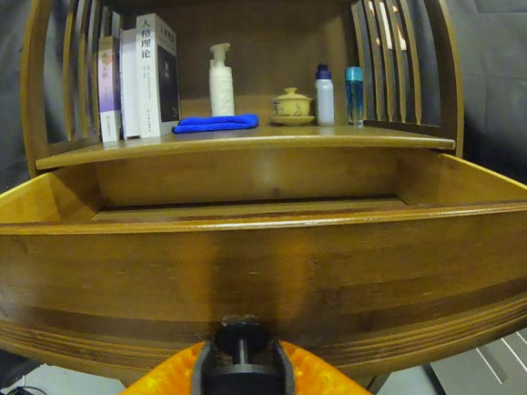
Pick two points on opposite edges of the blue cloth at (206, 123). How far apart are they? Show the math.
Actual size: about 14.4 cm
Edge pixels: (175, 126), (258, 120)
Size in pixels = sqrt((258 - 175)^2 + (126 - 120)^2) = 83 px
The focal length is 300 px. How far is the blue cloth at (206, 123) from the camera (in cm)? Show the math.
Depth = focal length * actual size / size in pixels = 300 * 14.4 / 83 = 52.0 cm
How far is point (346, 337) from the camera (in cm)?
14.8
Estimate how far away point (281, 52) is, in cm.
55.4
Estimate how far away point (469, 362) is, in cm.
66.1
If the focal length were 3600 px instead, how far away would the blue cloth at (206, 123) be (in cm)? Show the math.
Depth = focal length * actual size / size in pixels = 3600 * 14.4 / 83 = 624.6 cm
